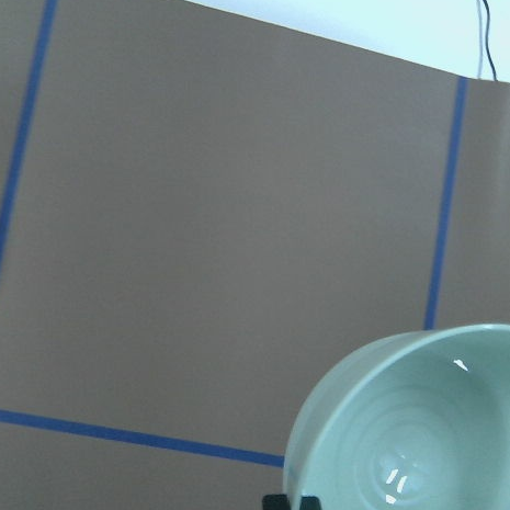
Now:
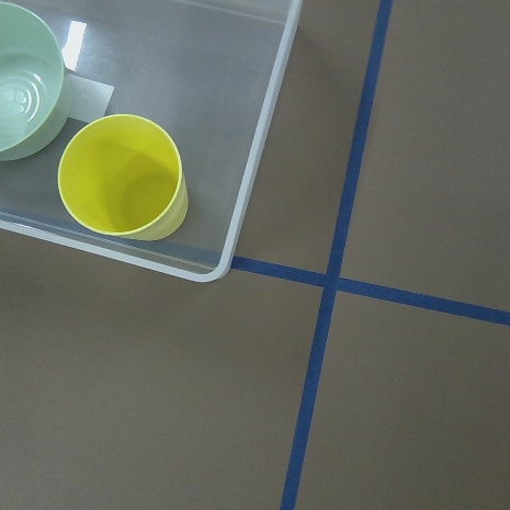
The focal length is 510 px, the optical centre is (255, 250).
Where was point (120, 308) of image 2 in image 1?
out of view
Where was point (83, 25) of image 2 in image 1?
out of view
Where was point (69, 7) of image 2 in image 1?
out of view
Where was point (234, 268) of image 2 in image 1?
out of view
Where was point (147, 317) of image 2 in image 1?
out of view
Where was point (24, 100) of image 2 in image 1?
out of view
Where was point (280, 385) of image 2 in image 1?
out of view
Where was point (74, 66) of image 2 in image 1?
out of view
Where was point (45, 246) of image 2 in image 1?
out of view
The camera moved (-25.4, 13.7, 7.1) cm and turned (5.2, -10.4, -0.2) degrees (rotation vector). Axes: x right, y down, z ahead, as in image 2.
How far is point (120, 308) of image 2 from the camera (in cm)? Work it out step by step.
In image 1: out of view, so can't triangulate
Depth by eye ≈ 38.7 cm
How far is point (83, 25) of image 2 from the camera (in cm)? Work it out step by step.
In image 1: out of view, so can't triangulate
Depth by eye ≈ 42.3 cm
